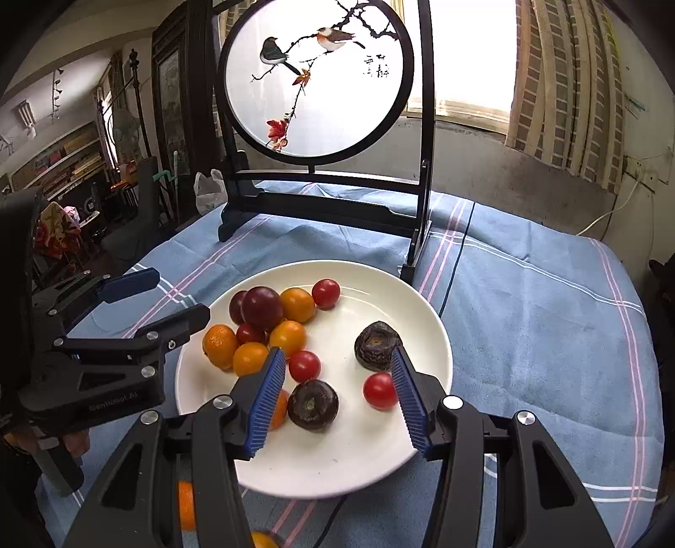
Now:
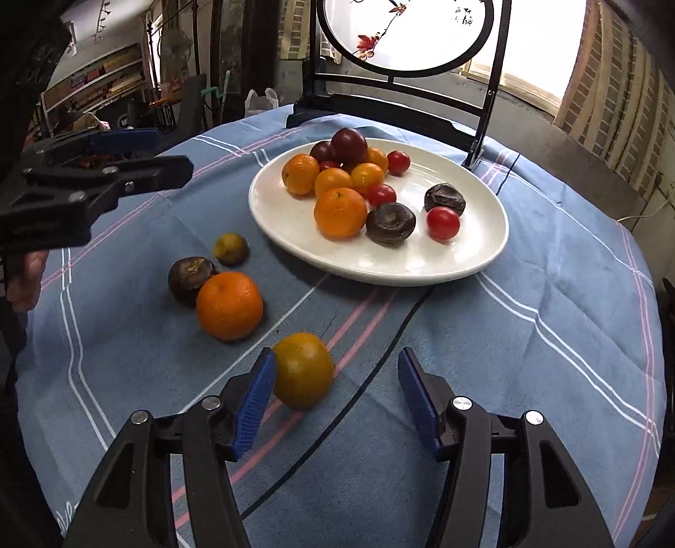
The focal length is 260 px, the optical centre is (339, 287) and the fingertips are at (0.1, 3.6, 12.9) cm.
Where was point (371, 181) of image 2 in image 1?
[291, 349]
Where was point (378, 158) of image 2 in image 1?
[299, 304]
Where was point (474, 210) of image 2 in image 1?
[416, 340]
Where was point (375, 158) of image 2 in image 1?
[296, 306]
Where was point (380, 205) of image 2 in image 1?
[299, 388]
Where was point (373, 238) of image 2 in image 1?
[298, 424]
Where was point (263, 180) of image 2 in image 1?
[189, 353]
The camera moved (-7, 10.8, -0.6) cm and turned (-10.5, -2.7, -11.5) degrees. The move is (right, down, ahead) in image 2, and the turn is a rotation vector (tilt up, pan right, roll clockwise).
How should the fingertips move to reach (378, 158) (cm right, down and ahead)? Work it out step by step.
Same point in image 1: (299, 304)
Lens distortion: too large to triangulate
Depth: about 26.9 cm
Right of the camera: about 4.5 cm
Down from the camera: about -14.7 cm
Offset = (right, down, depth) - fingertips = (4.5, -14.7, 26.9) - (0.1, 3.6, 12.9) = (4.4, -18.3, 14.0) cm
Would the fingertips close on that exact spot? no
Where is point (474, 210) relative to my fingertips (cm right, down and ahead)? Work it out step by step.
Same point in image 1: (416, 340)
Lens distortion: too large to triangulate
Depth: about 24.4 cm
Right of the camera: about 14.6 cm
Down from the camera: about -8.2 cm
Offset = (right, down, depth) - fingertips = (14.6, -8.2, 24.4) - (0.1, 3.6, 12.9) = (14.5, -11.8, 11.5) cm
Would the fingertips close on that exact spot? no
